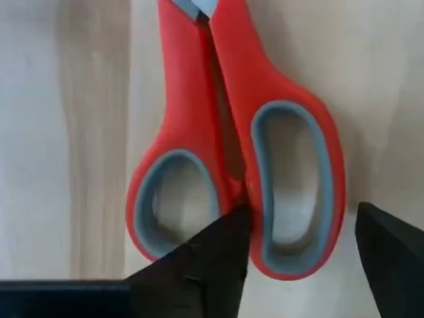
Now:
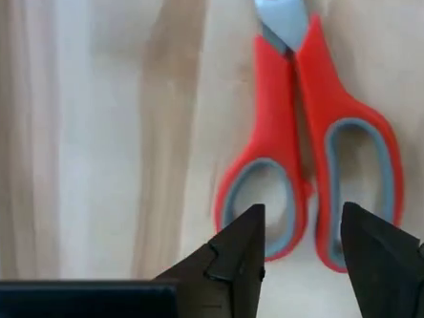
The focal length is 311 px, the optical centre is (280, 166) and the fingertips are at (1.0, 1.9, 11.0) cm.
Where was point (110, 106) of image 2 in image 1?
[22, 87]
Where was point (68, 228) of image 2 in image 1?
out of view
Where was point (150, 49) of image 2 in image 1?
[65, 13]
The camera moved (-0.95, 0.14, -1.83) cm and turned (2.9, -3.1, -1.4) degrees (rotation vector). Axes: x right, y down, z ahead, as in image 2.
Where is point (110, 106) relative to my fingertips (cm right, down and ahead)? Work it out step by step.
Same point in image 1: (22, 87)
Lens distortion: small
With the camera's turn undone = (22, 87) rotated by (-2.9, 3.1, 1.4) degrees = (54, 101)
Shift in x = 54 - 110 = -56 px
Pixels from centre = 54 - 280 = -226 px
Depth = (focal length * move right - pixels from centre * move ahead) / shift = (311 * (-0.95) - (-226) * (-1.83)) / (-56) = (-295.45 - 413.58) / (-56) = -709.03 / (-56) = 12.7 cm
Right of the camera = (x - centre x) * depth / focal length = (110 - 280) * 12.7 / 311 = -6.9 cm
Down from the camera = (y - centre y) * depth / focal length = (106 - 166) * 12.7 / 311 = -2.5 cm
From the fingertips = (right, down, depth) - fingertips = (-6.9, -2.5, 12.7) - (1.0, 1.9, 11.0) = (-7.9, -4.4, 1.7) cm
Between the fingers? no
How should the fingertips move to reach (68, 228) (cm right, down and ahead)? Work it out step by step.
Same point in image 1: out of view, so can't triangulate
Depth by eye ~ 14.1 cm
Right of the camera = (x - centre x) * depth / focal length = (68 - 280) * 14.1 / 311 = -9.6 cm
Down from the camera = (y - centre y) * depth / focal length = (228 - 166) * 14.1 / 311 = 2.8 cm
From the fingertips = (right, down, depth) - fingertips = (-9.6, 2.8, 14.1) - (1.0, 1.9, 11.0) = (-10.6, 0.9, 3.1) cm
Between the fingers? no
